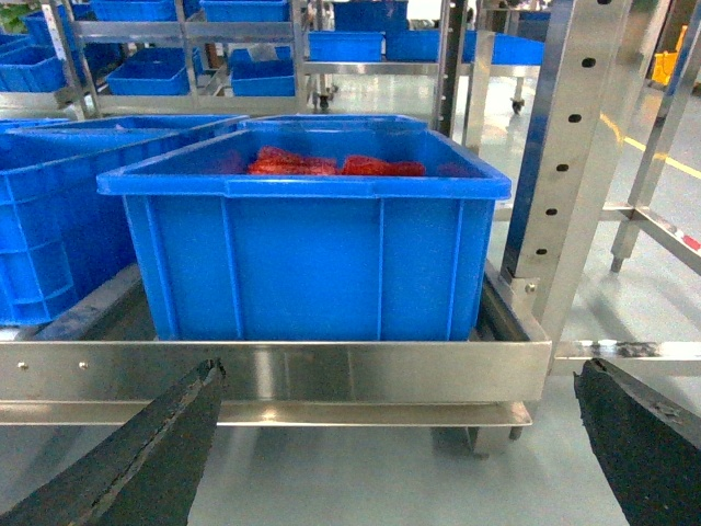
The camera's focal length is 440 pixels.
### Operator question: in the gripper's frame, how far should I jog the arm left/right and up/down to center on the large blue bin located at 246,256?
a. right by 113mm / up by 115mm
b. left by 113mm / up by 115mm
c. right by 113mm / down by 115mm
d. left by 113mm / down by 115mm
d

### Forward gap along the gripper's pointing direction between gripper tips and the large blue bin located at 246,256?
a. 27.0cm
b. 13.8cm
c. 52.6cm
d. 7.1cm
a

